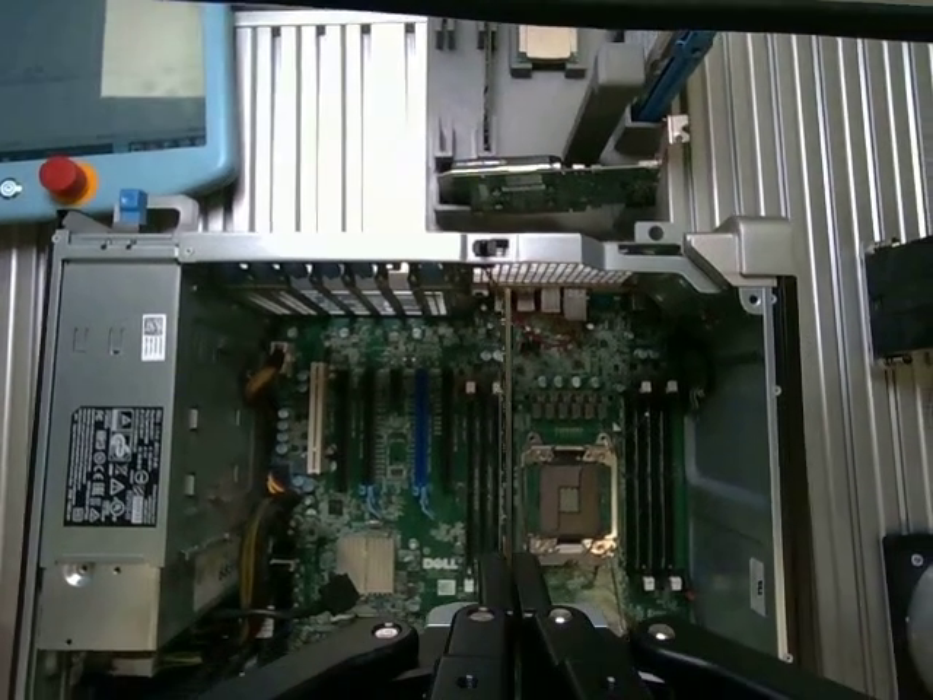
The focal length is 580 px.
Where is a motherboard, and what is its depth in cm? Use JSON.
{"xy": [397, 451], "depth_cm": 45.4}
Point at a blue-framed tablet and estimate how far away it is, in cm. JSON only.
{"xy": [118, 88], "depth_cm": 46.9}
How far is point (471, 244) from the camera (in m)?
0.32
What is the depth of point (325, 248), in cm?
31.5
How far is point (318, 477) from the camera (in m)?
0.45
